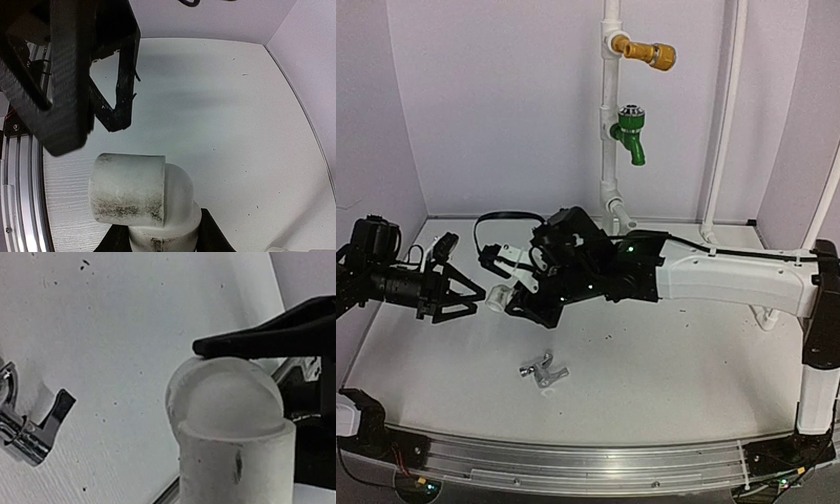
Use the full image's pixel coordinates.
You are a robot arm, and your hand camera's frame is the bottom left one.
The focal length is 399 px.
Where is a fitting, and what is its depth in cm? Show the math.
Location: (231, 463)
Opposite edges: (179, 451), (294, 451)
Span in pixels = 294 - 179 = 115 px
Real span ~ 3.1 cm
Depth = focal length * real span / span in pixels = 399 * 3.1 / 115 = 10.8 cm
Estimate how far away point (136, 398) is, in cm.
41.1
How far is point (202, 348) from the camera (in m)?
0.135
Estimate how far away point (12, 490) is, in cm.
27.1
